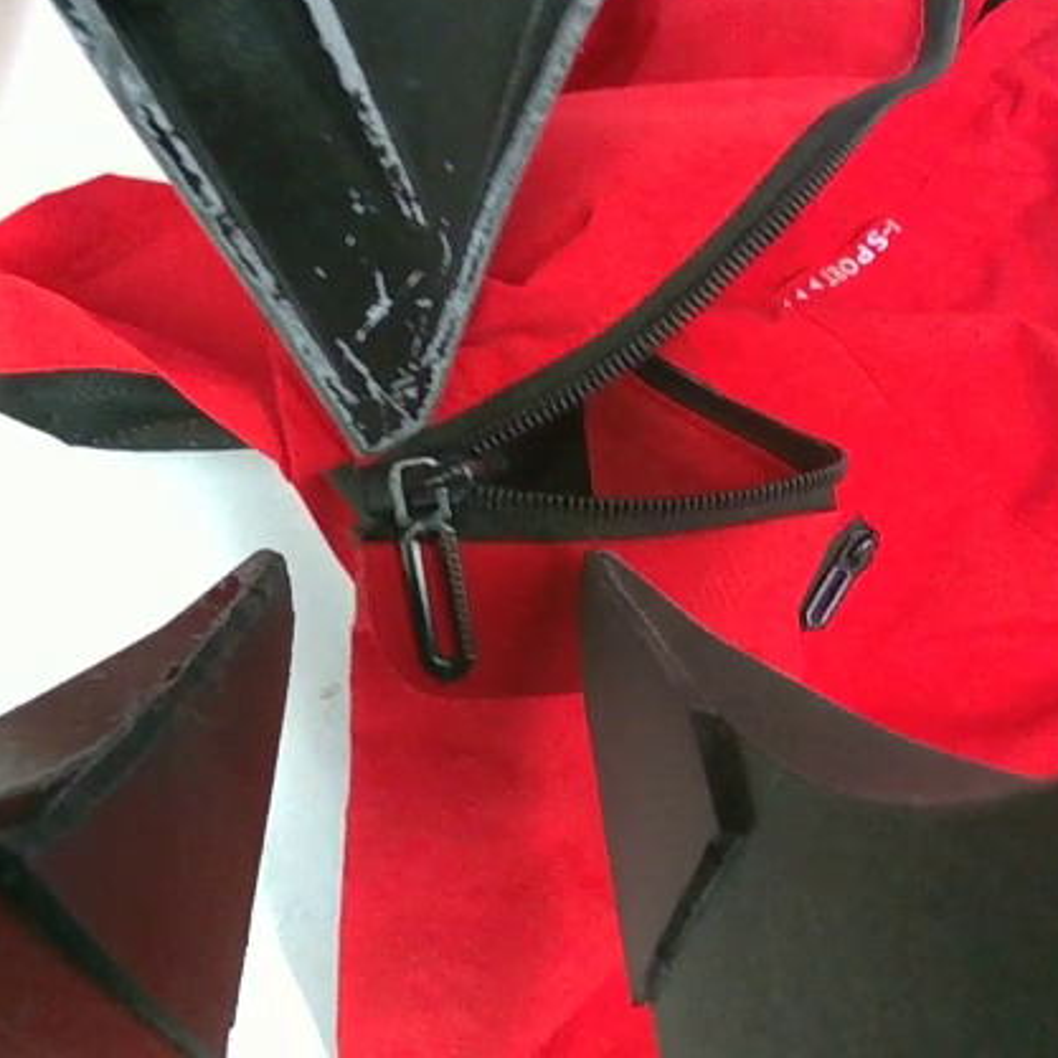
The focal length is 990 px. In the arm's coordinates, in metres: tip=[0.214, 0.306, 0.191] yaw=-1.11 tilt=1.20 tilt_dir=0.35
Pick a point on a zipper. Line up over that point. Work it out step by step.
Zipper: at (427, 498)
Where the gripper would land: (418, 584)
Gap right in the image ≈ 0.000 m
Gap up in the image ≈ 0.013 m
Image right, in the arm's axes = (cos(yaw), sin(yaw)) = (cos(-1.11), sin(-1.11)) = (0.445, -0.896)
Image up, in the arm's axes = (-sin(yaw), cos(yaw)) = (0.896, 0.445)
Move = gap right × image right + gap up × image up = 0.000 × (0.445, -0.896) + 0.013 × (0.896, 0.445) = (0.012, 0.006) m
Target = tip + move = (0.214, 0.306) + (0.012, 0.006) = (0.226, 0.312) m
Length of the move = √(0.012² + 0.006²) = 0.013 m
Lined up already (within 0.02 m)? 0.013 < 0.02, so yes
